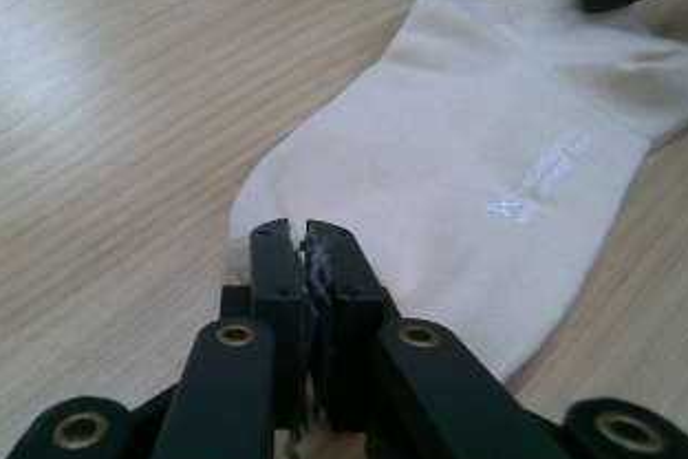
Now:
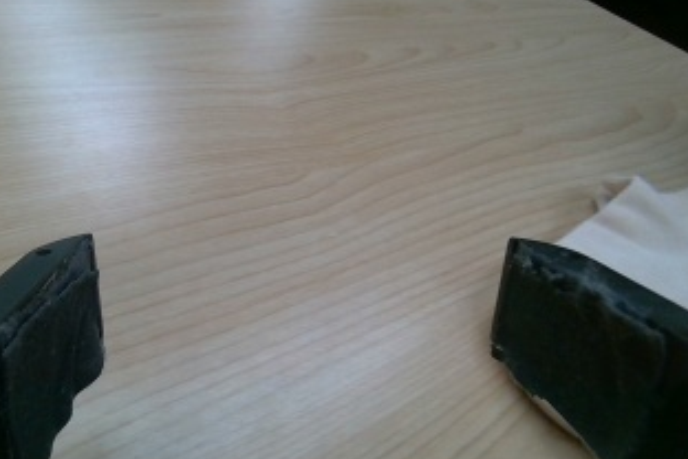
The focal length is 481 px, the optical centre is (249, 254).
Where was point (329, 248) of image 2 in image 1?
[24, 195]
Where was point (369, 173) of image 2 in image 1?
[105, 72]
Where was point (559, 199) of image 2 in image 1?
[376, 37]
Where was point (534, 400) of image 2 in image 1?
hidden
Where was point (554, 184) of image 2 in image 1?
[374, 17]
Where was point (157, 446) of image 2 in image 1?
out of view
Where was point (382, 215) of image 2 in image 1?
[112, 126]
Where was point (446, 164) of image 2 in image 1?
[221, 29]
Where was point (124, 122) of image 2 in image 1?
out of view
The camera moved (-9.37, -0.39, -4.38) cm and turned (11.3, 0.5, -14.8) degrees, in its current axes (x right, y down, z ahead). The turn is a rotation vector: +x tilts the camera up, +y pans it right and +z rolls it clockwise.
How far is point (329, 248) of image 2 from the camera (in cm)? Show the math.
Match in image 1: (24, 195)
Lens distortion: small
Corrected for the turn = (24, 195) rotated by (-11.3, -0.5, 14.8) degrees = (33, 234)
Parallax in x = 33 − 329 = -296 px
Pixels from centre = 33 − 249 = -216 px
Depth = (focal length × move right − pixels from centre × move ahead) / parallax = (481 × (-9.37) − (-216) × (-4.38)) / (-296) = (-4506.97 − 946.08) / (-296) = -5453.05 / (-296) = 18.4 cm
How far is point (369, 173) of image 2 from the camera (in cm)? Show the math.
Match in image 1: (105, 72)
Lens distortion: small
Corrected for the turn = (105, 72) rotated by (-11.3, -0.5, 14.8) degrees = (146, 144)
Parallax in x = 146 − 369 = -223 px
Pixels from centre = 146 − 249 = -103 px
Depth = (focal length × move right − pixels from centre × move ahead) / parallax = (481 × (-9.37) − (-103) × (-4.38)) / (-223) = (-4506.97 − 451.14) / (-223) = -4958.11 / (-223) = 22.2 cm
